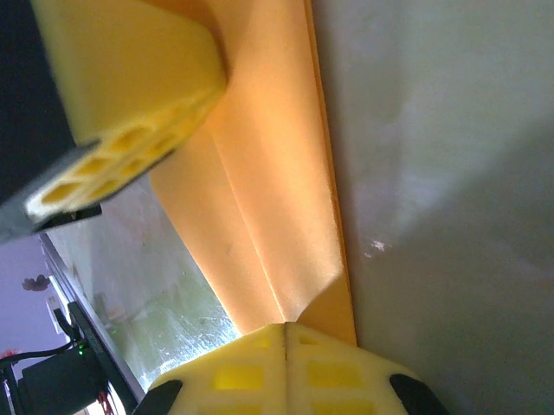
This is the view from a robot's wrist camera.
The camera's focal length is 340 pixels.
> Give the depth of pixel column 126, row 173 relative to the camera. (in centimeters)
10.5 centimeters
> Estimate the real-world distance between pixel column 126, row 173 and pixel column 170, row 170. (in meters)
0.023 meters
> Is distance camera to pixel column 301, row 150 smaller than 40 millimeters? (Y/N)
N
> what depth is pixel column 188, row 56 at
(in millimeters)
80 millimeters
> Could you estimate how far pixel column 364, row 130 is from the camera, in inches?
2.5 inches
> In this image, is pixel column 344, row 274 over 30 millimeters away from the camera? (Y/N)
Y
